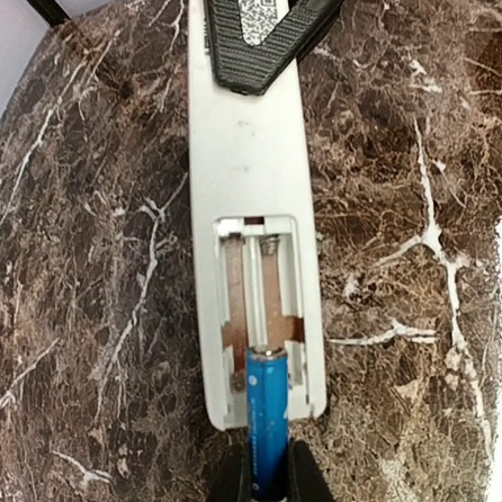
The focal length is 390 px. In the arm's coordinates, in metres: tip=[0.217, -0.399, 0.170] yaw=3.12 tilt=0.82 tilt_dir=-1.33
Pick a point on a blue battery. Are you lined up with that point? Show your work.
Blue battery: pixel (268, 414)
Where the gripper would land if it went straight down: (269, 457)
Gap right in the image ≈ 0.004 m
Gap up in the image ≈ 0.012 m
Image right, in the arm's axes = (cos(yaw), sin(yaw)) = (cos(3.12), sin(3.12)) = (-1.000, 0.022)
Image up, in the arm's axes = (-sin(yaw), cos(yaw)) = (-0.022, -1.000)
Move = gap right × image right + gap up × image up = 0.004 × (-1.000, 0.022) + 0.012 × (-0.022, -1.000) = (-0.004, -0.012) m
New position = tip + move = (0.217, -0.399) + (-0.004, -0.012) = (0.213, -0.411) m
Length of the move = √((-0.004)² + (-0.012)²) = 0.013 m
Lined up (within 0.02 m)? 0.013 < 0.02, so yes
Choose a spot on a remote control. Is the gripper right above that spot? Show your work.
Remote control: pixel (248, 150)
Where the gripper would land if it went straight down: (269, 457)
Gap right in the image ≈ -0.001 m
Gap up in the image ≈ 0.084 m
Image right, in the arm's axes = (cos(yaw), sin(yaw)) = (cos(3.12), sin(3.12)) = (-1.000, 0.022)
Image up, in the arm's axes = (-sin(yaw), cos(yaw)) = (-0.022, -1.000)
Move = gap right × image right + gap up × image up = -0.001 × (-1.000, 0.022) + 0.084 × (-0.022, -1.000) = (-0.001, -0.084) m
New position = tip + move = (0.217, -0.399) + (-0.001, -0.084) = (0.216, -0.483) m
Length of the move = √((-0.001)² + (-0.084)²) = 0.084 m
Lined up (within 0.02 m)? 0.084 ≥ 0.02, so no
